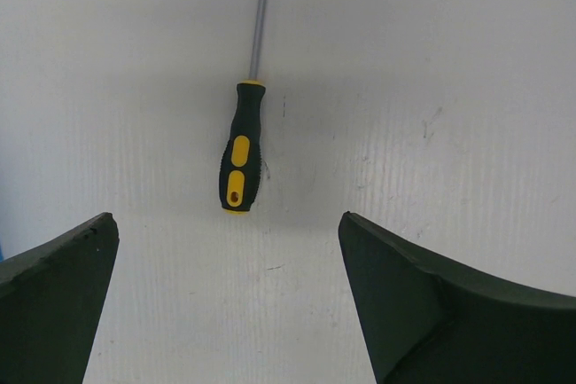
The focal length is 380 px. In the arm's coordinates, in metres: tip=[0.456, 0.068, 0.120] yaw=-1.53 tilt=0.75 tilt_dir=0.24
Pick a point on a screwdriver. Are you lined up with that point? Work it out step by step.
Screwdriver: at (241, 158)
Spot straight below the gripper: (257, 182)
Error right in the picture ≈ -0.009 m
Error up in the picture ≈ 0.015 m
Picture right, in the arm's axes = (cos(yaw), sin(yaw)) = (cos(-1.53), sin(-1.53)) = (0.041, -0.999)
Picture up, in the arm's axes = (-sin(yaw), cos(yaw)) = (0.999, 0.041)
Move = error right × picture right + error up × picture up = -0.009 × (0.041, -0.999) + 0.015 × (0.999, 0.041) = (0.015, 0.010) m
New position = tip + move = (0.456, 0.068) + (0.015, 0.010) = (0.471, 0.078) m
Length of the move = √(0.015² + 0.010²) = 0.018 m
Lined up (within 0.02 m)? 0.018 < 0.02, so yes
